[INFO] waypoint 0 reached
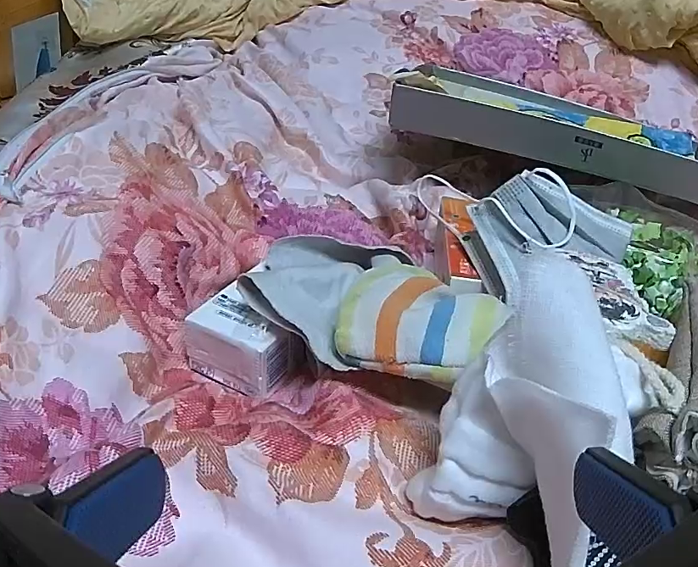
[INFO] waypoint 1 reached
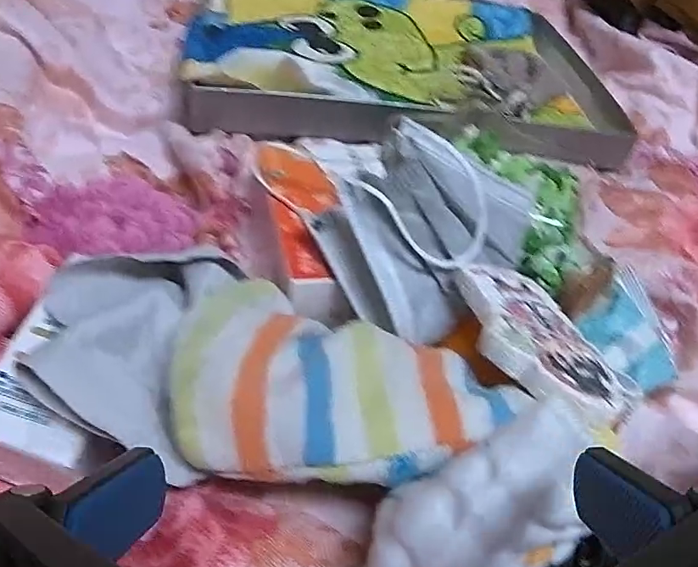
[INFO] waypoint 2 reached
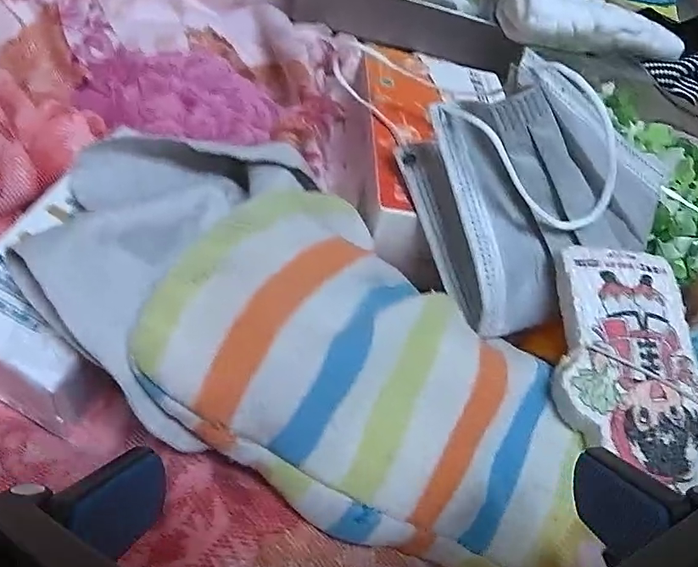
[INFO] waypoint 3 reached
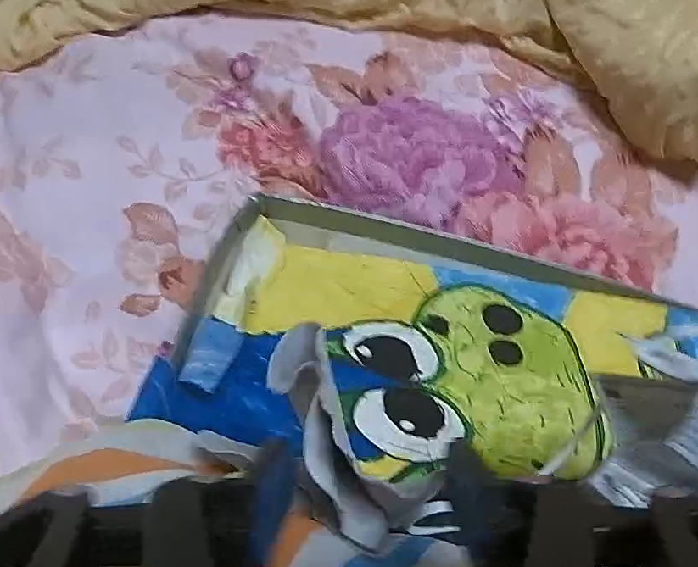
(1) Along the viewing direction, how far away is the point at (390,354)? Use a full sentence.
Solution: The z-distance from the camera to the point at (390,354) is 12.9 inches.
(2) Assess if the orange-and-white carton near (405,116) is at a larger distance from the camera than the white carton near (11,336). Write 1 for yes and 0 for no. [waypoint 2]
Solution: 1
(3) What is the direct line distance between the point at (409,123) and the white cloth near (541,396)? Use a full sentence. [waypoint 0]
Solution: The estimated distance from the white cloth near (541,396) to the point at (409,123) is 13.9 inches.
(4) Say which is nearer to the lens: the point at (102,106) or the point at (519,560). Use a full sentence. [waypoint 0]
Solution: Of the point at (102,106) and the point at (519,560), nearest the camera position is the point at (519,560).
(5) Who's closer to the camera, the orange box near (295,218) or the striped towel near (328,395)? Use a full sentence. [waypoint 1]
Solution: In the depth comparison of the orange box near (295,218) and the striped towel near (328,395), the closer one is the striped towel.
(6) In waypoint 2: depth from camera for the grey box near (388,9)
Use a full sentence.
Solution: The camera is separated from the grey box near (388,9) by 13.4 inches.
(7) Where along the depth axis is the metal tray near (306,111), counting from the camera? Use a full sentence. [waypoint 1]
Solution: The metal tray near (306,111) lies at roughly 16.4 inches from the camera.
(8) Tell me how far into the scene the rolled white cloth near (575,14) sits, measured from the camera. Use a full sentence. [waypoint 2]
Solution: From the lens, the rolled white cloth near (575,14) is about 11.9 inches away.
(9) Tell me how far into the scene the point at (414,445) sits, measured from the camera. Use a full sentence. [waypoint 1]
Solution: The point at (414,445) sits 8.2 inches from the camera.
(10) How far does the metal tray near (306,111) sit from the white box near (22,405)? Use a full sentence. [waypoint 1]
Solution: The white box near (22,405) and the metal tray near (306,111) sit about 10.7 inches from each other.
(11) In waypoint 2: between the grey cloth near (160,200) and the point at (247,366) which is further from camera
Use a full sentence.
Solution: Of the two, the grey cloth near (160,200) and the point at (247,366), the farther is the grey cloth near (160,200).
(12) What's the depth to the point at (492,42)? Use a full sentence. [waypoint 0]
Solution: The point at (492,42) appears at a camera distance of 29.5 inches.
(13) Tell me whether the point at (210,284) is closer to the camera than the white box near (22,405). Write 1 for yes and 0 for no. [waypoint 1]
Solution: 0
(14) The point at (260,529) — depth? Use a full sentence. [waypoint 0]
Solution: Seen from the camera, the point at (260,529) lies at a depth of 9.4 inches.
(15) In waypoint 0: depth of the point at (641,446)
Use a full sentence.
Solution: In camera coordinates, the point at (641,446) has a depth of 9.7 inches.
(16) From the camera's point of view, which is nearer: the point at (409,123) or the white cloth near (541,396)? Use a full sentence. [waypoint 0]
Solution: Measured from the camera, the closer of the point at (409,123) and the white cloth near (541,396) is the white cloth near (541,396).
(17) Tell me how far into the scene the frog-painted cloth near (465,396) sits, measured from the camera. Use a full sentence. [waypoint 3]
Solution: The range from the camera to the frog-painted cloth near (465,396) is 12.5 inches.
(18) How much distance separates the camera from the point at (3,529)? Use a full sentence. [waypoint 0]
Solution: Along the camera's viewing axis, the point at (3,529) is 3.1 inches out.
